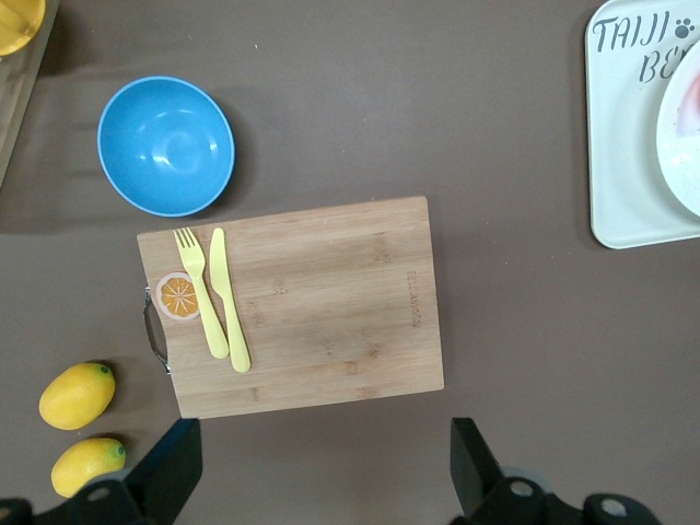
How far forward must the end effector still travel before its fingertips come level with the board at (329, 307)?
13.0 in
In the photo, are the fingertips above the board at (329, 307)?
no
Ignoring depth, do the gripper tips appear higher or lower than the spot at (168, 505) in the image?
higher
